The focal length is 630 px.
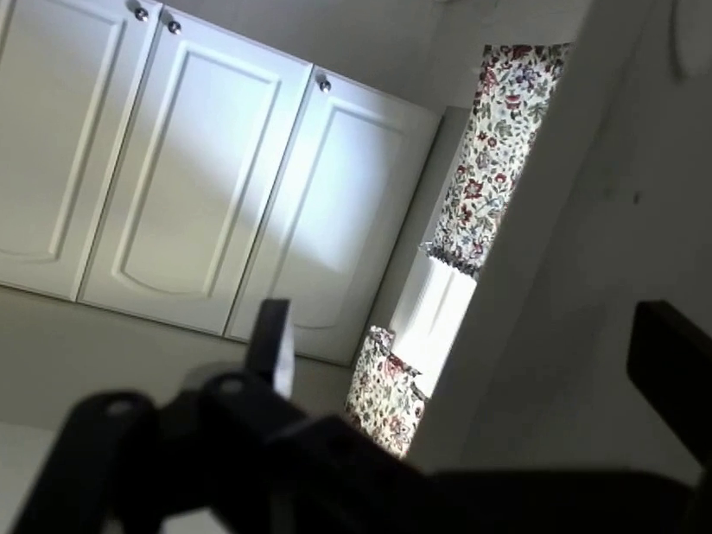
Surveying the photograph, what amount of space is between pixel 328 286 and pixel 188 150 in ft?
1.717

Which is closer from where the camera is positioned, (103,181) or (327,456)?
(327,456)

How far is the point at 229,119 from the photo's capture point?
1596 mm

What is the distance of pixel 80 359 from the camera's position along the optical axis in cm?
160.5

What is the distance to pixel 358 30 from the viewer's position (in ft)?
5.924

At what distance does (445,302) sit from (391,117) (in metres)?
0.582

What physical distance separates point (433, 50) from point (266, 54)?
23.37 inches

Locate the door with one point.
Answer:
[549,284]

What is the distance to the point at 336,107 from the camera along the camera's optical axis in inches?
65.41

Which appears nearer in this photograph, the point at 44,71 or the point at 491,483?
the point at 491,483

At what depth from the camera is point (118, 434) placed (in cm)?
10.1

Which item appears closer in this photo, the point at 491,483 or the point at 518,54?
the point at 491,483

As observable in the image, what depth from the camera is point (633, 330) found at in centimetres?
16.1

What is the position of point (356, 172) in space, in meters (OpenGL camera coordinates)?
(0.000, 0.258, -1.717)

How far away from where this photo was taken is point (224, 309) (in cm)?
170.0

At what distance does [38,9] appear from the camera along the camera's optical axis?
4.641 ft

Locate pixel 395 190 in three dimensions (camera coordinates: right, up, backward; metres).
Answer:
(0.109, 0.214, -1.763)

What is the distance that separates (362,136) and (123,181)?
62.5cm
